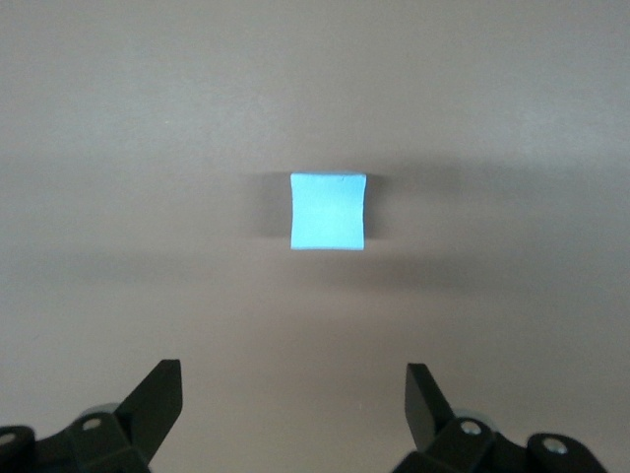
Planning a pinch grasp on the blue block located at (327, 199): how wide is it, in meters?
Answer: 0.054 m
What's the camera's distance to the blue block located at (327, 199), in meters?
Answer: 0.295 m
